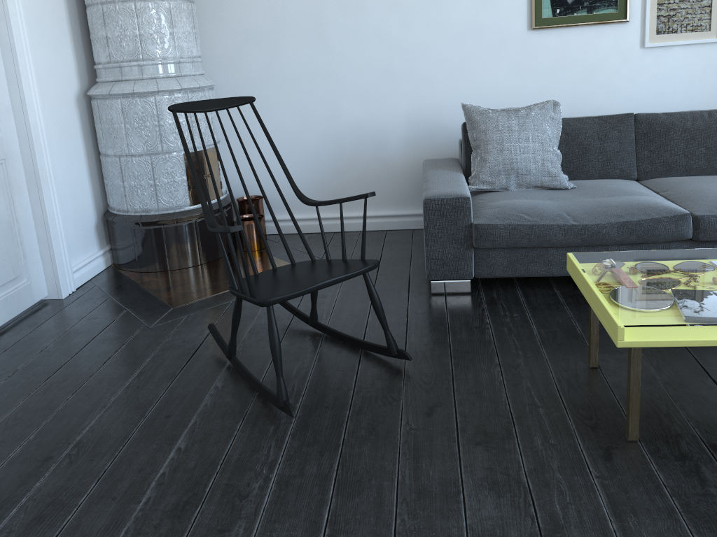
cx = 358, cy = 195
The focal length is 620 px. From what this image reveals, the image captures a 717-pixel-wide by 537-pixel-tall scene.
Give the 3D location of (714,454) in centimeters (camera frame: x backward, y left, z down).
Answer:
(-171, -98, 72)

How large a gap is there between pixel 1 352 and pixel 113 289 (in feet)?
2.39

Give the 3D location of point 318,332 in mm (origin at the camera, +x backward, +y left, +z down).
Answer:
(-2629, 172, 587)

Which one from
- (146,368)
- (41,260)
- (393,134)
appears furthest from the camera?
(393,134)

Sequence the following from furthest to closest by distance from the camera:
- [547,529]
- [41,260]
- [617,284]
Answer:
[617,284]
[41,260]
[547,529]

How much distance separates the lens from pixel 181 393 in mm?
2219

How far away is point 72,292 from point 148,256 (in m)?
0.44

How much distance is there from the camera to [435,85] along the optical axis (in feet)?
12.6

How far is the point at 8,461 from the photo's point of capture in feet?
6.21

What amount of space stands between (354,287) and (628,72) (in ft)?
6.95

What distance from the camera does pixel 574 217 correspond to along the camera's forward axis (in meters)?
2.81

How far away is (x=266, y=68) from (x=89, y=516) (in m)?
2.83

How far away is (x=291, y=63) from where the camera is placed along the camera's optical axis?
3.90m

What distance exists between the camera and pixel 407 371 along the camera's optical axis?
7.41 ft

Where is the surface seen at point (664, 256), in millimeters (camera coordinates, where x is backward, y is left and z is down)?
(-11100, -5502, 1103)

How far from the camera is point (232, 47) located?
3.91 metres

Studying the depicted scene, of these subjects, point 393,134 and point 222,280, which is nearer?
point 222,280

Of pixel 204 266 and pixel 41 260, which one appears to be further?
pixel 204 266

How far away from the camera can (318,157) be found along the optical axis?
4019mm

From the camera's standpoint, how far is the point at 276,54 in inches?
153

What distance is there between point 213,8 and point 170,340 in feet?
7.12

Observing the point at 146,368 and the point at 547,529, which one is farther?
the point at 146,368

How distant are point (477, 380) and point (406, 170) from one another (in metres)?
1.99
